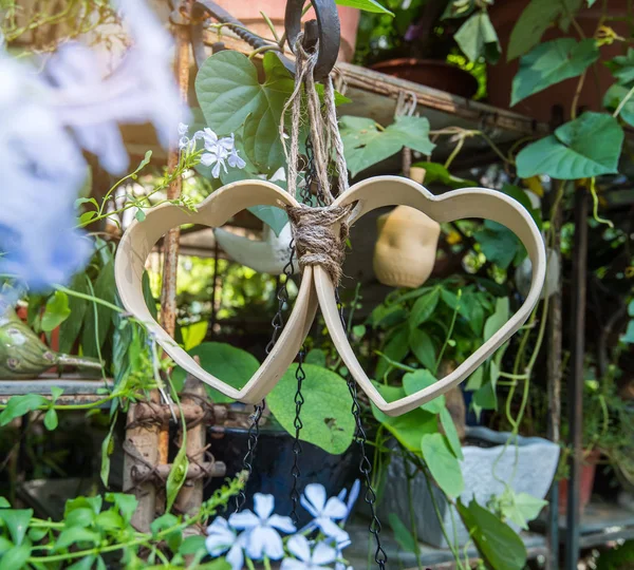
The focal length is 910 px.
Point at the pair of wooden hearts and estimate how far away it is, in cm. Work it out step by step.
Location: (321, 281)
Endpoints: (118, 287), (543, 262)
Size in pixels = √((543 − 118)² + (287 − 262)²) = 426 px
Actual size ≈ 30.5 cm
Depth = focal length × actual size ÷ size in pixels = 910 × 30.5 ÷ 426 = 65.2 cm
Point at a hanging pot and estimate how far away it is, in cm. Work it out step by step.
Location: (406, 245)
Endpoints: (398, 286), (418, 168)
Size in pixels = √((418 − 398)² + (286 − 168)²) = 120 px
Actual size ≈ 13.4 cm
Depth = focal length × actual size ÷ size in pixels = 910 × 13.4 ÷ 120 = 101.6 cm
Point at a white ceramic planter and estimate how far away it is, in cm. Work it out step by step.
Location: (476, 482)
Endpoints: (383, 516), (558, 449)
Size in pixels = √((558 − 383)² + (516 − 449)²) = 187 px
Actual size ≈ 21.7 cm
Depth = focal length × actual size ÷ size in pixels = 910 × 21.7 ÷ 187 = 105.6 cm
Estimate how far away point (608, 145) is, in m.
1.02
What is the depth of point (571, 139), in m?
1.09
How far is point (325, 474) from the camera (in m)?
0.94
